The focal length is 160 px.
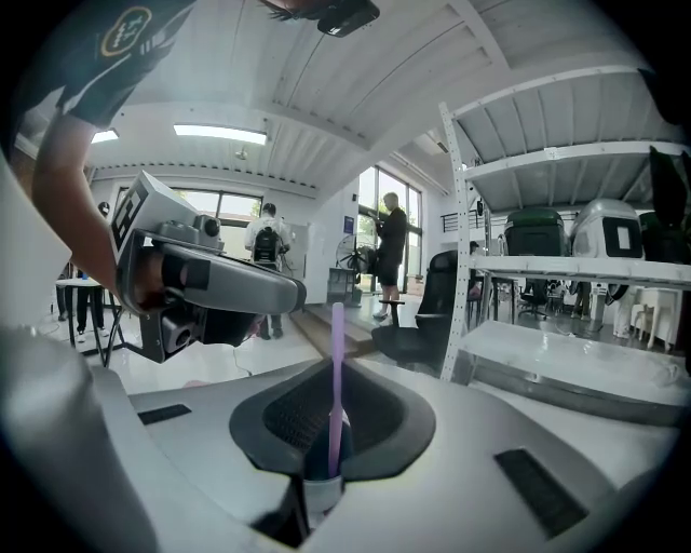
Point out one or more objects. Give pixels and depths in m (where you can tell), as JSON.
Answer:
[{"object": "cup", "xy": [316, 496]}, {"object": "purple straw", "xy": [337, 400], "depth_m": 0.098}]

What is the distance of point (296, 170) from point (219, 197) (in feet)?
5.705

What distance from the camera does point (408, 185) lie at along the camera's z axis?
4363mm

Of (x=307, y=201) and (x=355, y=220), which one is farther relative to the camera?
(x=355, y=220)

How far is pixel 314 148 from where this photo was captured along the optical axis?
7.447 feet

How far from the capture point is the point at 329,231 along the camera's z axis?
361.6 centimetres

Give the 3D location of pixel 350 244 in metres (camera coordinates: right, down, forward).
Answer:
(0.125, -0.724, 3.799)

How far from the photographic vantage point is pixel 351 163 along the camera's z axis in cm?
246.2

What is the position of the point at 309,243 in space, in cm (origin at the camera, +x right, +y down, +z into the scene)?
(-74.4, -66.3, 332.7)

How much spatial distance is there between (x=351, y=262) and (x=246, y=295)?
3.675 metres

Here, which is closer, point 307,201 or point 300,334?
point 300,334

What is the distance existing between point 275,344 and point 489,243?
2.228 m

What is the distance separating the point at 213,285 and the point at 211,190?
13.763ft

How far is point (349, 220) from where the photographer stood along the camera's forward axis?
12.407ft

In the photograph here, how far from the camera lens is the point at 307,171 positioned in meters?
2.927

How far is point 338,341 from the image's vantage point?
4.30 inches

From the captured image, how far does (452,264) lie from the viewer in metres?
1.118
